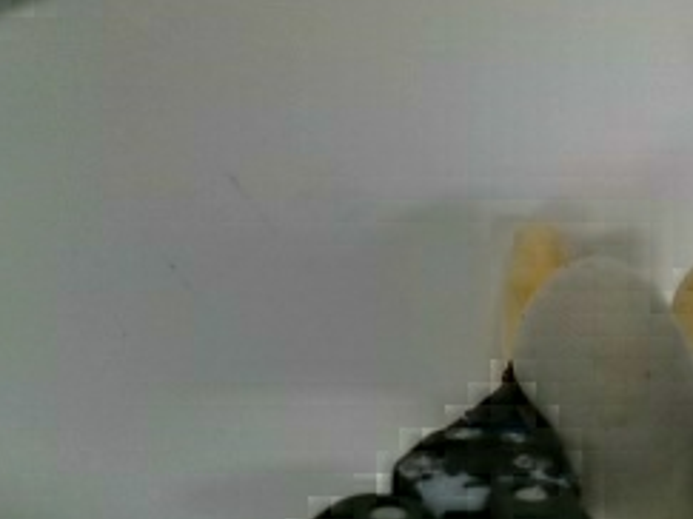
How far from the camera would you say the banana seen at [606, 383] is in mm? 156
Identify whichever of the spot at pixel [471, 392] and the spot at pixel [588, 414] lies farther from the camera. spot at pixel [471, 392]
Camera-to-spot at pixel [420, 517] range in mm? 107
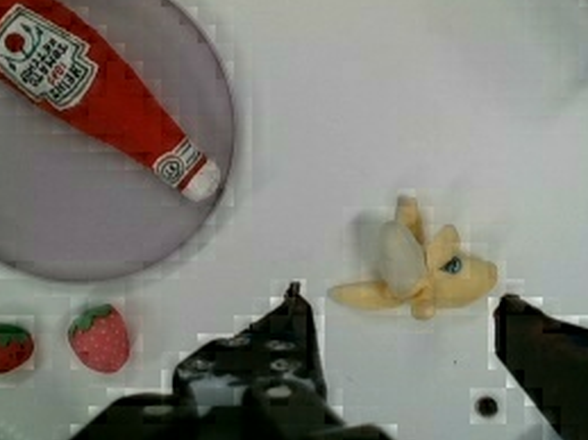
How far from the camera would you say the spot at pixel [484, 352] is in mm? 582
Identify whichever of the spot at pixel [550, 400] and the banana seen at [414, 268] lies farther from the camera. banana seen at [414, 268]
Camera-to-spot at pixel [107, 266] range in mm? 564
